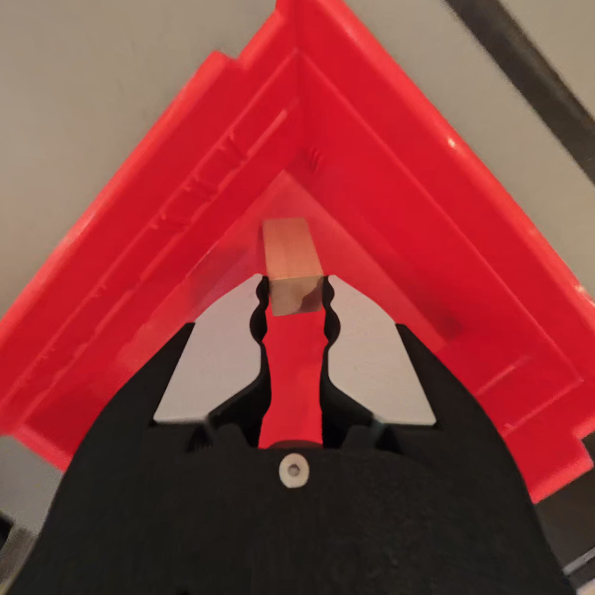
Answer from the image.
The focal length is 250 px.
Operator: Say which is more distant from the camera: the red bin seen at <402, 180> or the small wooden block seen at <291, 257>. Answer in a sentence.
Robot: Comparing the red bin seen at <402, 180> with the small wooden block seen at <291, 257>, the object at greater depth is the small wooden block.
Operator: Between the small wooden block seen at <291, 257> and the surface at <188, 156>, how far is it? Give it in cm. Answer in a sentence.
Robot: From the surface at <188, 156> to the small wooden block seen at <291, 257> it is 6.6 centimeters.
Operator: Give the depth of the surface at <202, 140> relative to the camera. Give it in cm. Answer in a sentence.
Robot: From the viewpoint of this photo, the surface at <202, 140> is 9.7 centimeters away.
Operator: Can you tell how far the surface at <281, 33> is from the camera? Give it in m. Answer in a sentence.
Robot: In this image, the depth of the surface at <281, 33> is roughly 0.086 meters.
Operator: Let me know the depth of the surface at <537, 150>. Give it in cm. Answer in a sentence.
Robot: The camera sees the surface at <537, 150> at a depth of 17.2 centimeters.
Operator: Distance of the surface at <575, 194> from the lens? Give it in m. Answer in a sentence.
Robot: Seen from the camera, the surface at <575, 194> lies at a depth of 0.177 meters.
